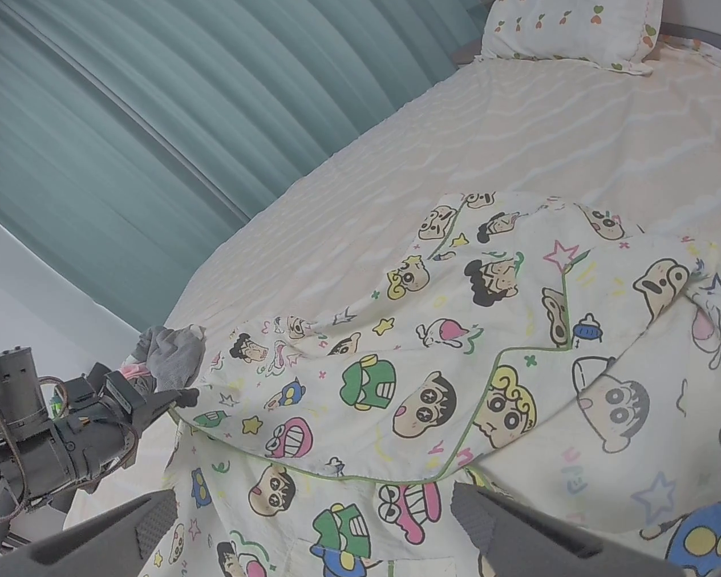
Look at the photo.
What depth does the camera see point (345, 289) at?
Options: 0.27 meters | 0.38 meters
-> 0.38 meters
Point (468, 286) is how far from the camera?
Options: 0.13 meters | 0.25 meters
-> 0.25 meters
Of point (468, 425) and point (321, 194), which one is farther from the camera?
Options: point (468, 425) | point (321, 194)
-> point (321, 194)
Judging by depth only, is point (393, 256) nearer to the viewer than point (464, 268)?
Options: No | Yes
-> No
So how far away from us is point (140, 244) in this picture?
Options: 1.66 meters | 0.82 meters
-> 1.66 meters
